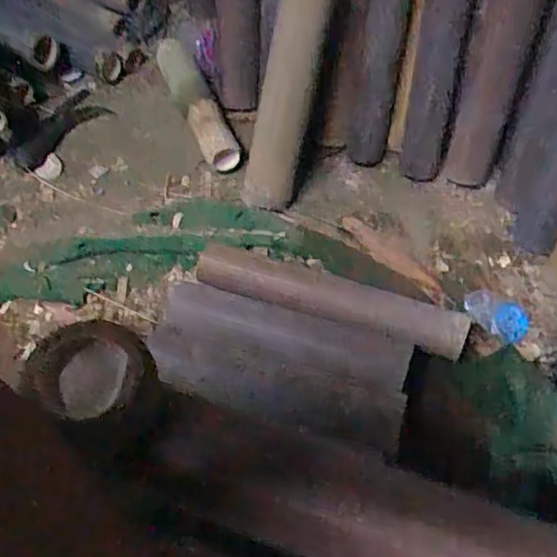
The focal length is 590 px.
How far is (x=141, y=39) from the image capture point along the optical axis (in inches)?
47.66

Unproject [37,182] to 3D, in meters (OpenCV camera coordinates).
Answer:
(-0.411, -0.164, 1.011)

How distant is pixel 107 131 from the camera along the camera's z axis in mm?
1116

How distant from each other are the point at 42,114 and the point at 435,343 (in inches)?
32.22

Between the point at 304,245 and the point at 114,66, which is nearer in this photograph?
the point at 304,245

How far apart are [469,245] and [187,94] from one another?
1.896ft

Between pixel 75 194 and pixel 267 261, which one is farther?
pixel 75 194

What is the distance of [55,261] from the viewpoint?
91.4 cm

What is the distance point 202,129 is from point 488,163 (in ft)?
1.619

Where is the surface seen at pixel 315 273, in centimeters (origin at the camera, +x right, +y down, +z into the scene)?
(5.4, -0.7, 85.9)

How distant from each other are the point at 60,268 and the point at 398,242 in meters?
0.541

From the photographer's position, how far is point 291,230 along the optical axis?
936 mm

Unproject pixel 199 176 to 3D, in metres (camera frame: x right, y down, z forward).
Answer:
(-0.140, -0.180, 1.045)

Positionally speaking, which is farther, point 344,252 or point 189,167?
point 189,167

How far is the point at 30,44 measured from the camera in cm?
115.3

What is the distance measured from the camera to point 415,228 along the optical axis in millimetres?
1021

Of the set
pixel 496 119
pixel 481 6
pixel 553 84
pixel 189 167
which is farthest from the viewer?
pixel 189 167

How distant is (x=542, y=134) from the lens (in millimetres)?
921

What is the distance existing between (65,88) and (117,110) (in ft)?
0.346

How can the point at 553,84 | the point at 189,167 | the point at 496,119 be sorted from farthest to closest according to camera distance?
the point at 189,167, the point at 496,119, the point at 553,84

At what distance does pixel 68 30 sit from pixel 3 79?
0.161 metres

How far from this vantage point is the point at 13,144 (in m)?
1.076

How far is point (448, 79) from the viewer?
0.861 meters
